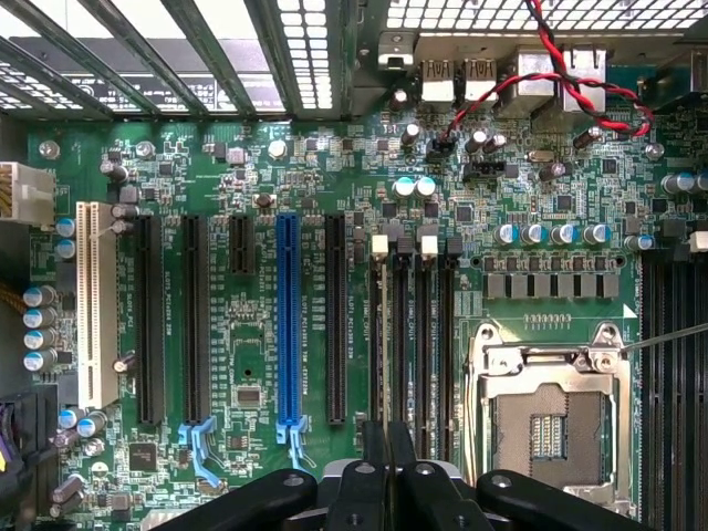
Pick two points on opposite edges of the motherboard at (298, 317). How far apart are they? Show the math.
Physical size ≈ 26.8 cm
Opposite edges: (51, 323), (643, 310)
Size in pixels = √((643 - 51)² + (323 - 310)²) = 592 px
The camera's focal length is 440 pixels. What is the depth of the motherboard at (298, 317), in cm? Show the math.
Distance from the camera = focal length · physical size / size in pixels = 440 · 26.8 / 592 = 19.9 cm
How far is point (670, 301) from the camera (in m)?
0.197
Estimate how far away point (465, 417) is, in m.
0.196
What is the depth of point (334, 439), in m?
0.197
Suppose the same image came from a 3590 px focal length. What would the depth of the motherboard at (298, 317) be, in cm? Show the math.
Distance from the camera = focal length · physical size / size in pixels = 3590 · 26.8 / 592 = 162.5 cm
